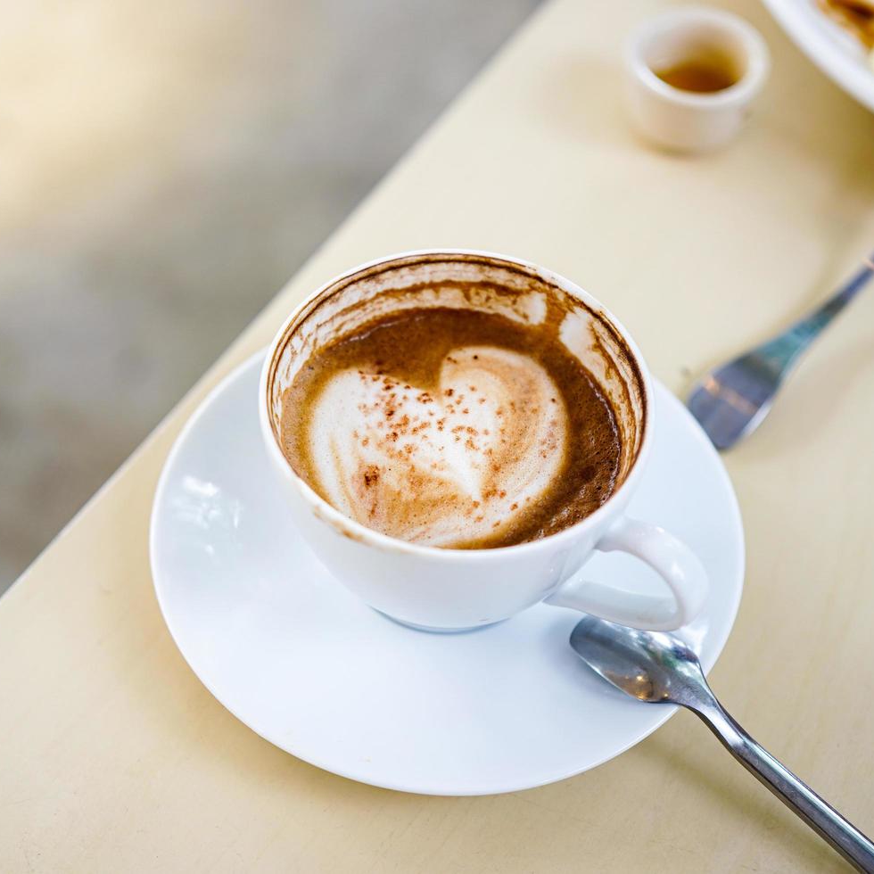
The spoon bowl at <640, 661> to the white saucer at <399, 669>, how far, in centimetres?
6.0 cm

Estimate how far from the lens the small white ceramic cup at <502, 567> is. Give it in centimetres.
31.6 cm

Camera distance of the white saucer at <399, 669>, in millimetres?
348 mm

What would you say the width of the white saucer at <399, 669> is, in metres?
0.142 m

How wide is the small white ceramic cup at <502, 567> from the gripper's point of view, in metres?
0.092 m

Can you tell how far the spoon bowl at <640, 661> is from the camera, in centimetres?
34.2 cm

